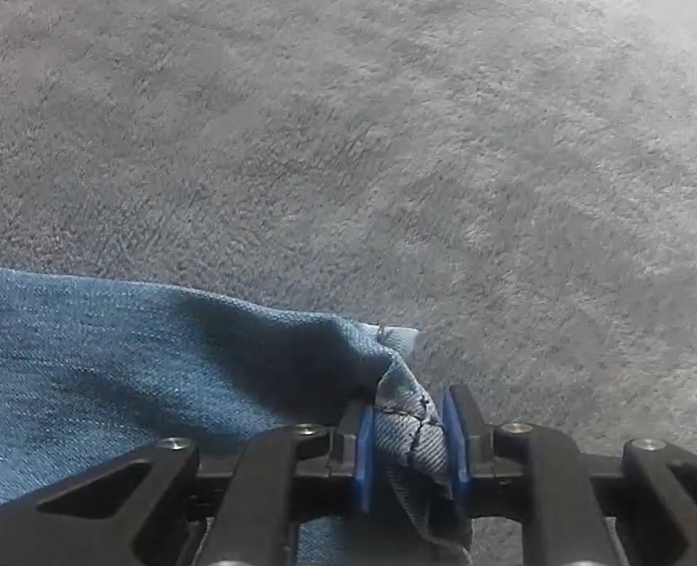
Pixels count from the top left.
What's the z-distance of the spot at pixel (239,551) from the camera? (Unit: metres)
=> 0.065 metres or so.
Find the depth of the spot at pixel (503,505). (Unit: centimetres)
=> The camera is 9.2 centimetres from the spot at pixel (503,505).
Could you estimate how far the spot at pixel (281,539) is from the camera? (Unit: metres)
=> Estimated at 0.068 metres.
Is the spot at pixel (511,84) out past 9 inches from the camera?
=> Yes.
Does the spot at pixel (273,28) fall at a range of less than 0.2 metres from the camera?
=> No.
